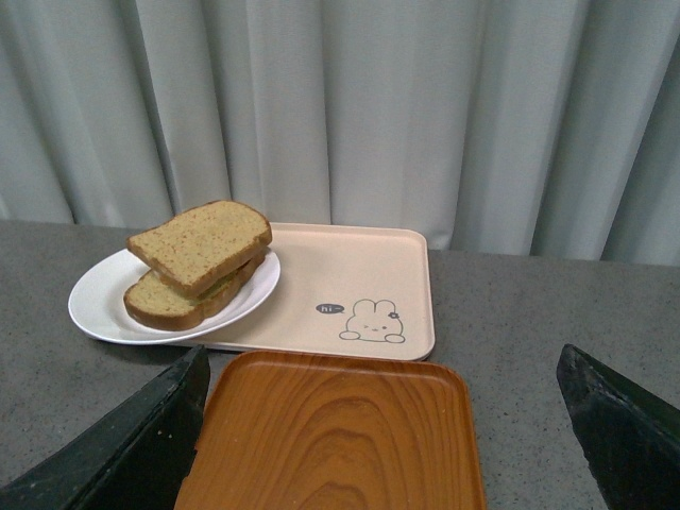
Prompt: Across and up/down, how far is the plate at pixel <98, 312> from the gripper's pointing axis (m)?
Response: 0.263 meters to the left; 0.199 meters down

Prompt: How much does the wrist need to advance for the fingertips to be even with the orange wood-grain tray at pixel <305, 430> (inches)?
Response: Approx. 6.2 inches

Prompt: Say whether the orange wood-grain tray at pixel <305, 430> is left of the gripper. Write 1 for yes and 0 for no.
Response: 1

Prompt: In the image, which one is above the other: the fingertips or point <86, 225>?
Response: Point <86, 225>

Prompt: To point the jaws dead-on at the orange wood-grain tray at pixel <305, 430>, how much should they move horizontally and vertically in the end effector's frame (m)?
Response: 0.038 meters to the left; 0.231 meters down

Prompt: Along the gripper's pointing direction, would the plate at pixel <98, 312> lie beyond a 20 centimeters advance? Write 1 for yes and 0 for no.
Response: 1

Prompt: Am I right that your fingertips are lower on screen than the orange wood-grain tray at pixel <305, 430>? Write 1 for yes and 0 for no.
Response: 0

